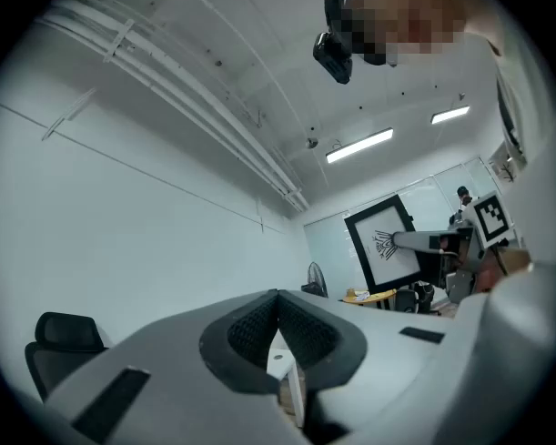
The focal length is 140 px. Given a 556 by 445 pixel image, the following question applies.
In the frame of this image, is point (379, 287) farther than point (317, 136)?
No

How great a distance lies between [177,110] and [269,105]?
4.725 feet

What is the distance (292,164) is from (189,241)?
2.668 m

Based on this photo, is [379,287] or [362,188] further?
[362,188]

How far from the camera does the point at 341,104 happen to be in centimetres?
193.1

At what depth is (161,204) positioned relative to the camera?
832mm

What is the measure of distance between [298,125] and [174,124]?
2111 mm

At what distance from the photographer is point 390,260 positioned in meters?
0.183

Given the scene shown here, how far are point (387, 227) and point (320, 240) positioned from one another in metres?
2.805

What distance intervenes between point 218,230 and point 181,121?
139.9cm

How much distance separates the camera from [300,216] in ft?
10.529

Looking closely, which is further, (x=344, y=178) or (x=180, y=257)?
(x=344, y=178)

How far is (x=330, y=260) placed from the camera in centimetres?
268.4

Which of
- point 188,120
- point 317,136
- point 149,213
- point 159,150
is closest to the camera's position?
point 149,213

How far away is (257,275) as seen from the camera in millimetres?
1580

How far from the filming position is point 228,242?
135.6cm

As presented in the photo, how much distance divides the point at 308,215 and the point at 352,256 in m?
1.293

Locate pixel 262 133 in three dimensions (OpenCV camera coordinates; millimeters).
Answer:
(-228, -1328, 1815)

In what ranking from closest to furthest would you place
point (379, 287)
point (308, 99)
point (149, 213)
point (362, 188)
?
point (379, 287), point (149, 213), point (308, 99), point (362, 188)

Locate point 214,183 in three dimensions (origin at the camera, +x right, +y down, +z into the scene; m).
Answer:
(-0.735, -0.452, 1.465)

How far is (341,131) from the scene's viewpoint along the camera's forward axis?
2.241 m

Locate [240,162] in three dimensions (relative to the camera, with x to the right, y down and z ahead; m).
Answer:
(-0.629, -1.017, 2.159)

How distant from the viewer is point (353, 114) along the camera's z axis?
6.908 feet
